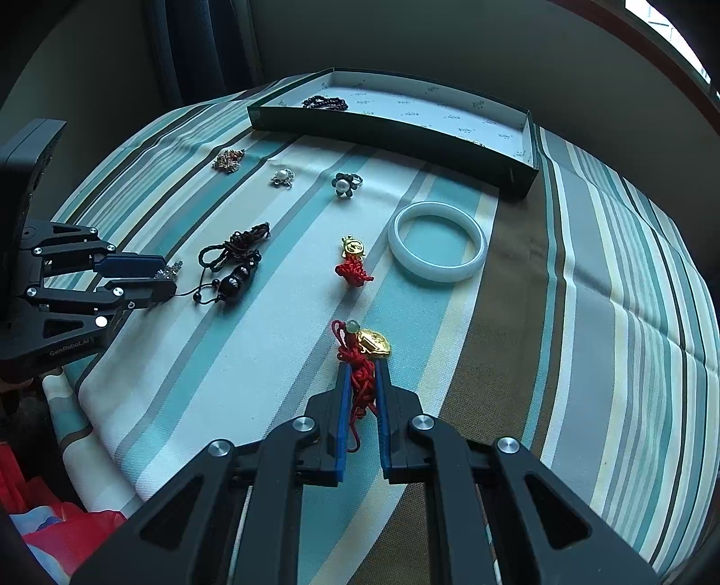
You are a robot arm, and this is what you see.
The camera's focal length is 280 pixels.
Check whether the camera can see a gold pendant. True or false?
Answer: true
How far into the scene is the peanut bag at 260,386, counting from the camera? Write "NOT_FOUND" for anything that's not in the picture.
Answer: NOT_FOUND
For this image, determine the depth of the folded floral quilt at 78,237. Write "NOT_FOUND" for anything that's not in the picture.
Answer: NOT_FOUND
Going by depth from the camera, is pixel 371,153 the nearer one relative to pixel 277,212? True or false?
Answer: false
